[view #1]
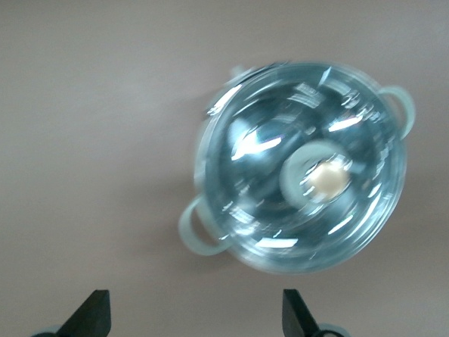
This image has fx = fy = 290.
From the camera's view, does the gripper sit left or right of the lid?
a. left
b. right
a. left
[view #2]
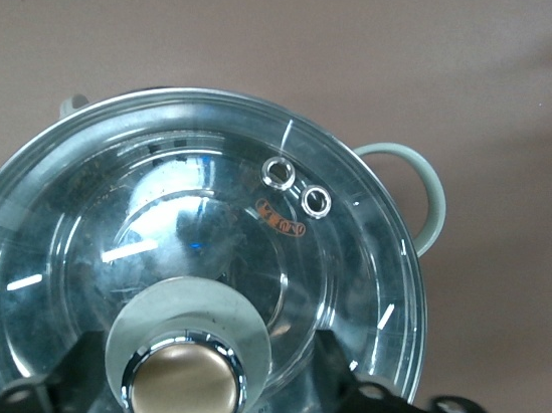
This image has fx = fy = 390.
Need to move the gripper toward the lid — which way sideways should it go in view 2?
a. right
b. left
b. left
